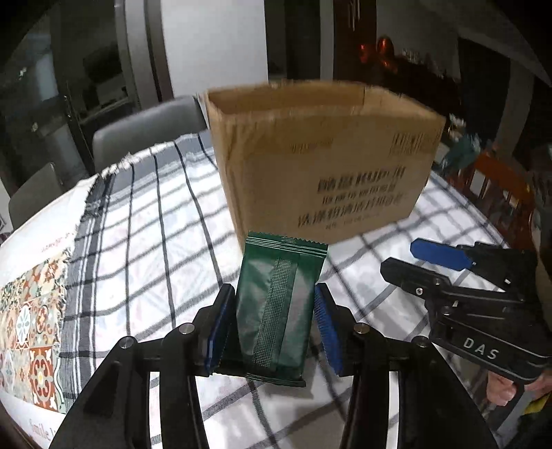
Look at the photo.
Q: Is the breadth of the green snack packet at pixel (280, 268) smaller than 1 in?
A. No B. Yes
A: A
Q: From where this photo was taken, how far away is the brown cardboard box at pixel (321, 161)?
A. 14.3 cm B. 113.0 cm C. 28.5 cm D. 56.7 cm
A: A
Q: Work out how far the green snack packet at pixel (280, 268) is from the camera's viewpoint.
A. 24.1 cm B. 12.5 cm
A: B
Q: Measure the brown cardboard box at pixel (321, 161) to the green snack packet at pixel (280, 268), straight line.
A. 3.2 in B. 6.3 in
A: A
